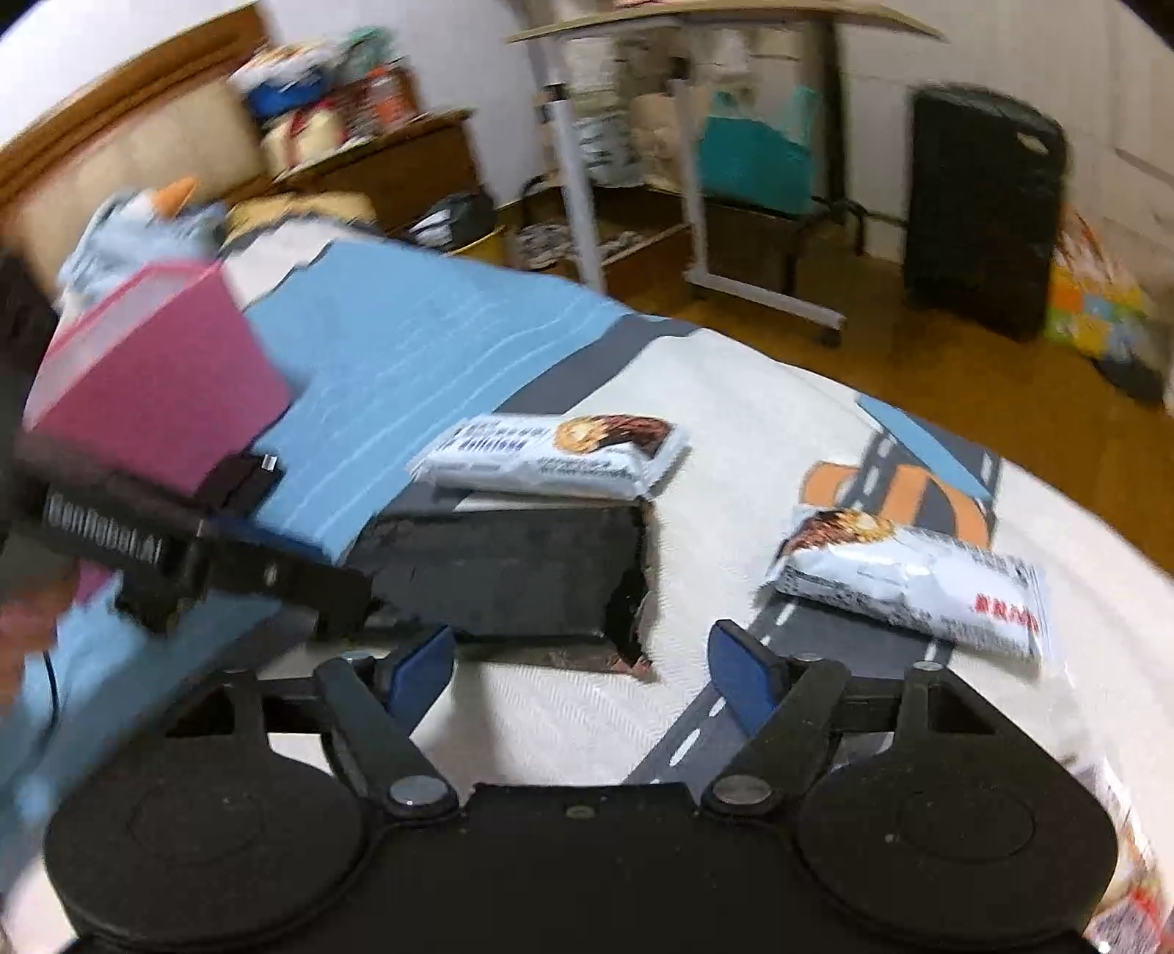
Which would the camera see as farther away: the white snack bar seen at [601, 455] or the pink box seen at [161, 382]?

the pink box

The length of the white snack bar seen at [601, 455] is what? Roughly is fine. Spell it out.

one hundred two millimetres

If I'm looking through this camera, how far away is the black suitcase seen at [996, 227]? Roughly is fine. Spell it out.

seven hundred fifty-five millimetres

